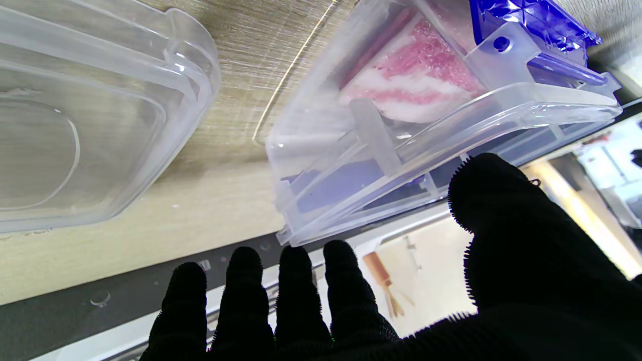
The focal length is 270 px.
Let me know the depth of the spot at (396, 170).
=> 91 mm
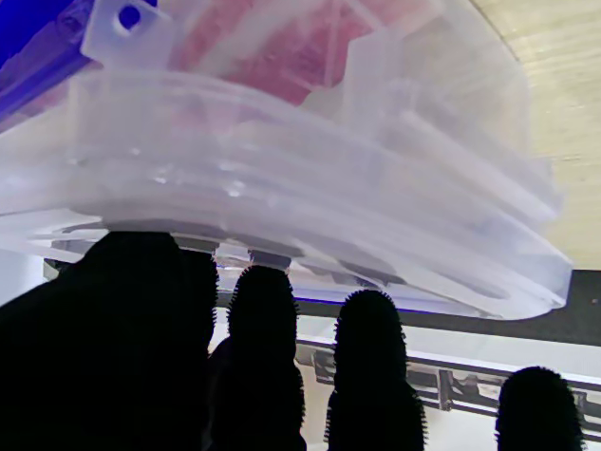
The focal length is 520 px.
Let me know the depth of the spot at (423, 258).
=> 101 mm
